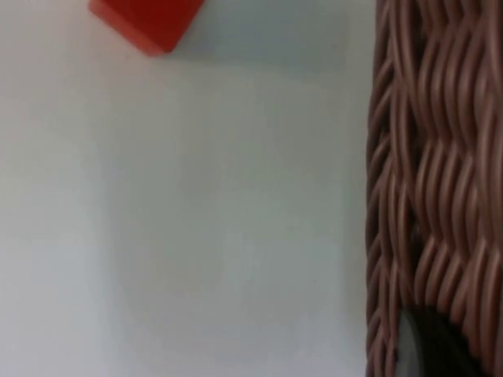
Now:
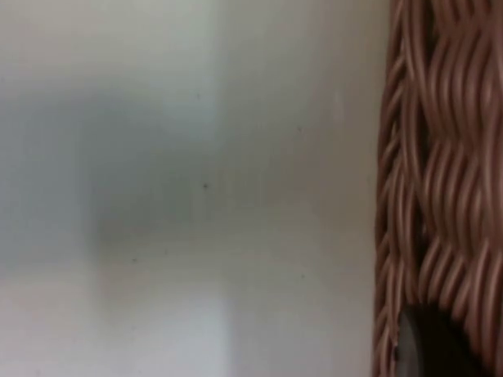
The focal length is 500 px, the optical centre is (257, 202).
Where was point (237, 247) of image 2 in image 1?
[318, 94]
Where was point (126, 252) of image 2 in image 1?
[264, 80]
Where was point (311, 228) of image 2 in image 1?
[358, 94]
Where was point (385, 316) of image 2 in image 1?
on the gripper
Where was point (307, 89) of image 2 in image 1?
[365, 11]
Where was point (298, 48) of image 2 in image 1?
out of view
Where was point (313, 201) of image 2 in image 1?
[361, 78]
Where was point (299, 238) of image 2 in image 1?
[351, 98]
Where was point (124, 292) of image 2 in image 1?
[260, 103]
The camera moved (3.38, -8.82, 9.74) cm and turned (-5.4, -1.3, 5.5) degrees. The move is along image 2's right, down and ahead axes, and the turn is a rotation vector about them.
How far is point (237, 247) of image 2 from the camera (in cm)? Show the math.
Match in image 1: (318, 94)
Lens distortion: small
Corrected for the turn = (318, 94) rotated by (5.4, 1.3, -5.5) degrees = (318, 37)
Shift in y = 37 − 247 = -210 px
Pixels from centre = 37 − 202 = -165 px
Depth = (focal length × move down − pixels from centre × move ahead) ÷ shift = (500 × (-8.82) − (-165) × 9.74) ÷ (-210) = (-4410 − (-1607.1)) ÷ (-210) = -2802.9 ÷ (-210) = 13.3 cm
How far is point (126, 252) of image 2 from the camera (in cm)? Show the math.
Match in image 1: (264, 80)
Lens distortion: small
Corrected for the turn = (264, 80) rotated by (5.4, 1.3, -5.5) degrees = (261, 28)
Shift in y = 28 − 252 = -224 px
Pixels from centre = 28 − 202 = -174 px
Depth = (focal length × move down − pixels from centre × move ahead) ÷ shift = (500 × (-8.82) − (-174) × 9.74) ÷ (-224) = (-4410 − (-1694.76)) ÷ (-224) = -2715.24 ÷ (-224) = 12.1 cm
